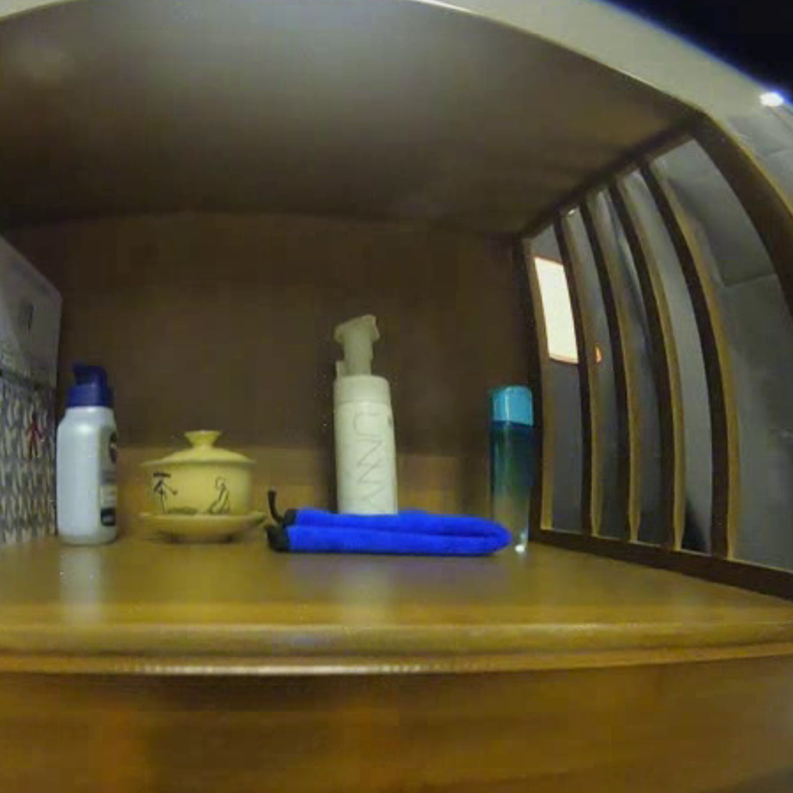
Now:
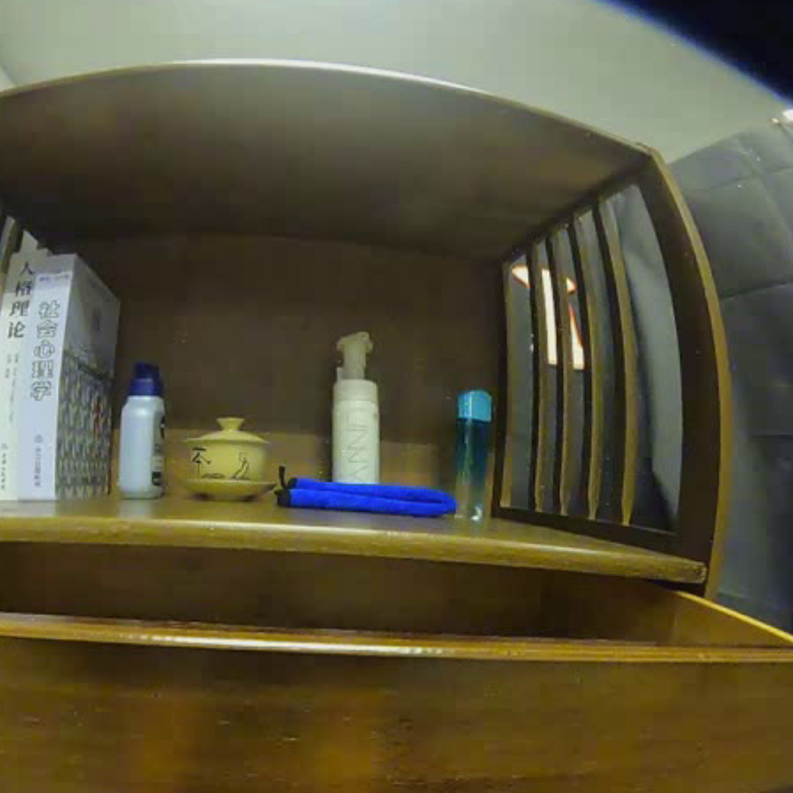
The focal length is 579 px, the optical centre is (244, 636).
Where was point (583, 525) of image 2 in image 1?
[666, 557]
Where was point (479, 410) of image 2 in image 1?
[519, 411]
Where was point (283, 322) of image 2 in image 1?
[263, 308]
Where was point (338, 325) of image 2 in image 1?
[333, 310]
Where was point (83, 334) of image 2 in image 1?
[5, 332]
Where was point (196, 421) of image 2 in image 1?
[158, 437]
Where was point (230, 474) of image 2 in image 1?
[204, 506]
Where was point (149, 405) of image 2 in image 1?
[93, 419]
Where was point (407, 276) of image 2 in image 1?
[410, 253]
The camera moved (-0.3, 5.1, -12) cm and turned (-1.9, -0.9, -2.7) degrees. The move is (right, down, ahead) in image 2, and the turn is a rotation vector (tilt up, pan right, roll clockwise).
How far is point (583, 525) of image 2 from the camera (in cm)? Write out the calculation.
Same point in image 1: (666, 557)
Lens distortion: too large to triangulate
Estimated depth ~ 39.4 cm
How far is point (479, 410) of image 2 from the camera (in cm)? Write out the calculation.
Same point in image 1: (519, 411)
Lens distortion: too large to triangulate
Estimated depth ~ 46.7 cm
